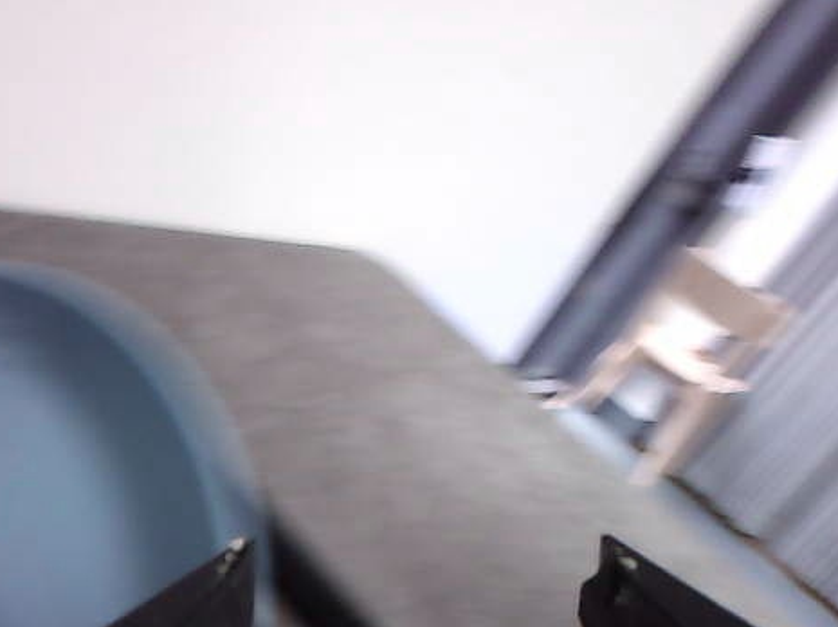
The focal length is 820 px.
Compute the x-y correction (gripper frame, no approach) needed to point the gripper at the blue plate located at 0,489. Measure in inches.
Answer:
left by 4.9, down by 1.4
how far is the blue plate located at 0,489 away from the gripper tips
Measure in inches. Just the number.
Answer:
6.5
